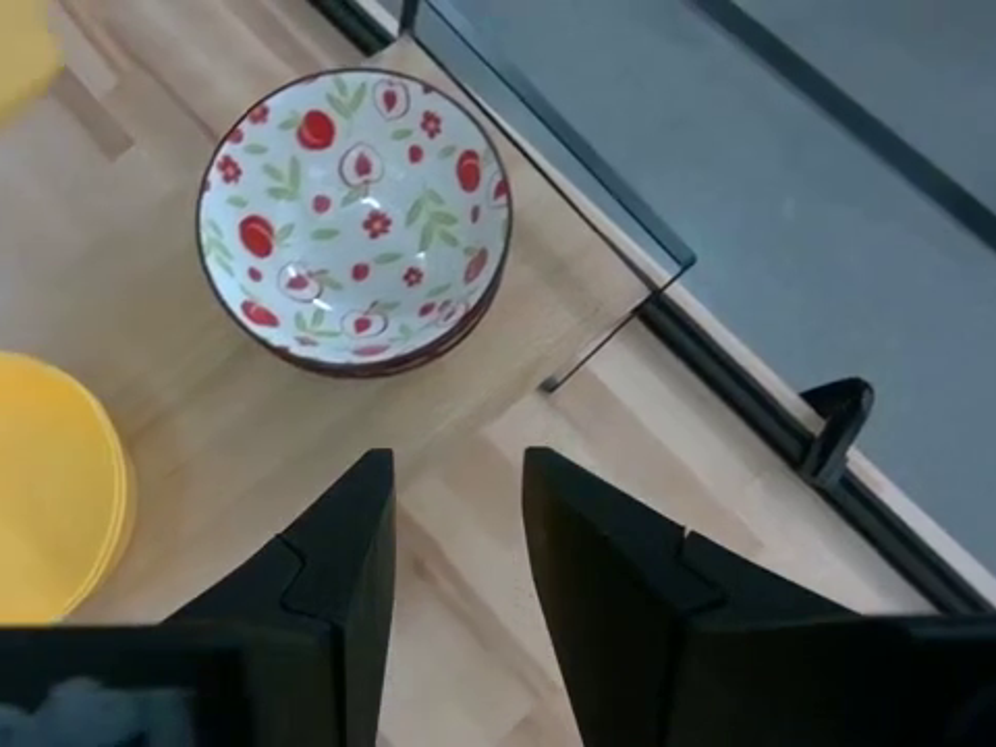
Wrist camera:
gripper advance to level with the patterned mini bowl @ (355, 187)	8.4 in.
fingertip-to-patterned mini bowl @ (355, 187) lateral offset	Left 1.4 in.
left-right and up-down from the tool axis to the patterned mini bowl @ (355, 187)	Left 1.4 in, then up 1.0 in.
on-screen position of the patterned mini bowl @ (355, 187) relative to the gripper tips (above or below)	Above.
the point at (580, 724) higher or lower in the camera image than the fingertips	Lower.
